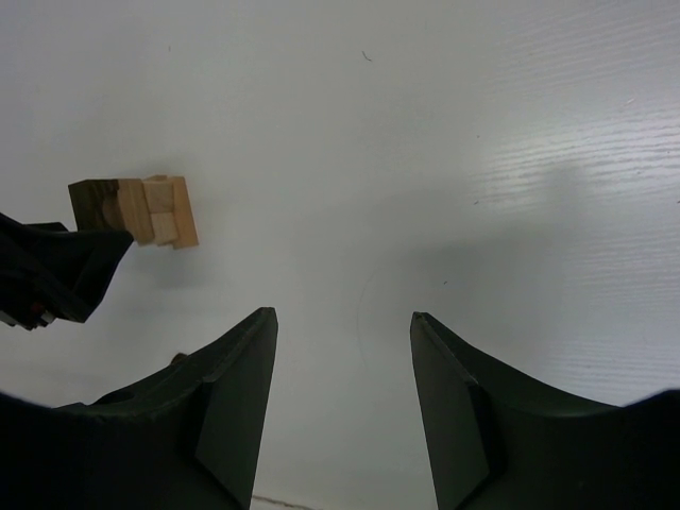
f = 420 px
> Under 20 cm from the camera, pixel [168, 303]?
No
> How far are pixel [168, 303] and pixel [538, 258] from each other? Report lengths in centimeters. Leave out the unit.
39.6
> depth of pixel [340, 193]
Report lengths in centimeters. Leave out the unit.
36.4
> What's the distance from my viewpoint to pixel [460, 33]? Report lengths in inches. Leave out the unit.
11.8
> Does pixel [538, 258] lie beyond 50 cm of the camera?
No
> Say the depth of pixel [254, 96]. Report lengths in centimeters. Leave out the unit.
38.6
